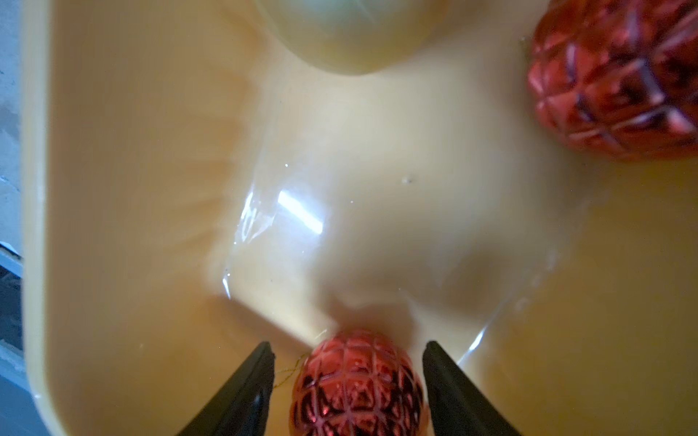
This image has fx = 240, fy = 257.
Q1. Distance from camera: which is greater, the spot at pixel <126, 223> or the spot at pixel <225, 197>? Reply in plain English.
A1. Comparing how far the spot at pixel <126, 223> and the spot at pixel <225, 197> are from the camera, the farther is the spot at pixel <225, 197>.

Q2. How far is the spot at pixel <169, 40> from where the picture was taken (cm)? Roughly is fine. Reply in plain English.
A2. The distance from the camera to the spot at pixel <169, 40> is 6 cm.

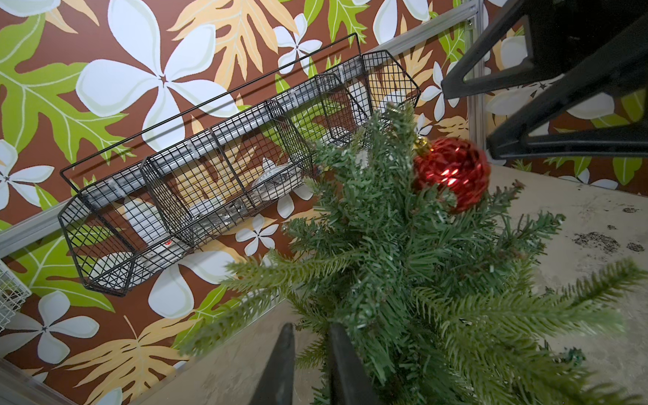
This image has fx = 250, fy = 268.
Q3. Distance from camera: which is greater, the spot at pixel <75, 121> or the spot at pixel <372, 60>? Reply in plain English.
A3. Comparing how far the spot at pixel <75, 121> and the spot at pixel <372, 60> are from the camera, the farther is the spot at pixel <372, 60>.

Q4. How far is the spot at pixel <72, 33> from where the picture was taken (cm)? Roughly is fine. Reply in plain English.
A4. The distance from the camera to the spot at pixel <72, 33> is 33 cm.

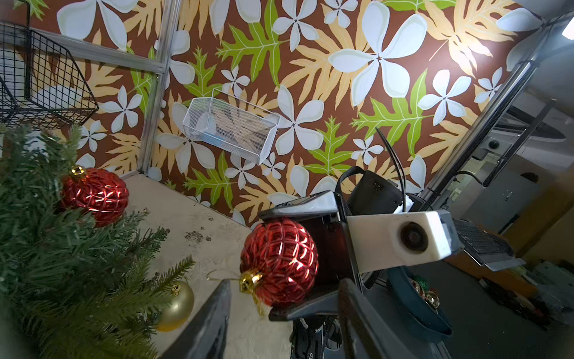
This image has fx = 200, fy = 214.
Q5. Distance from camera: which is greater, the spot at pixel <282, 282> or the spot at pixel <164, 16>? Reply in plain English.
A5. Comparing how far the spot at pixel <282, 282> and the spot at pixel <164, 16> are from the camera, the farther is the spot at pixel <164, 16>.

Q6. How far is the spot at pixel <318, 210> from where the picture was taken (cm)? Roughly is fine. Reply in plain English.
A6. The distance from the camera to the spot at pixel <318, 210> is 17 cm.

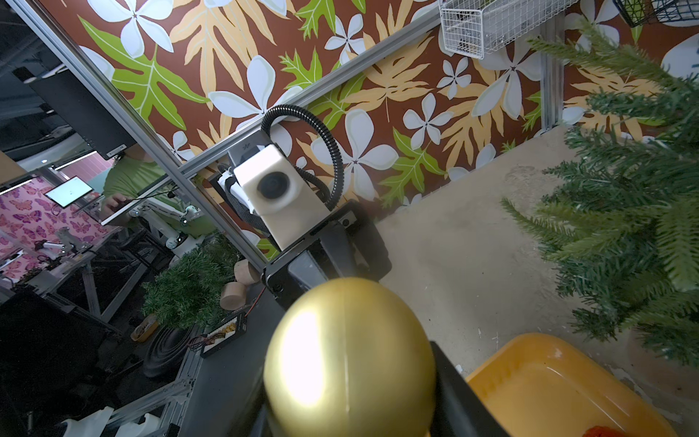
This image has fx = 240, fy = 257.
Q7. Distance from camera: which is greater, the spot at pixel <612, 244> or the spot at pixel <478, 47>? Reply in plain English.
A7. Comparing how far the spot at pixel <612, 244> and the spot at pixel <478, 47> are from the camera, the farther is the spot at pixel <478, 47>.

Q8. How far is the spot at pixel <527, 347> from where the picture was taken (cm)? Roughly is fine. Reply in plain English.
A8. The distance from the camera to the spot at pixel <527, 347> is 35 cm.

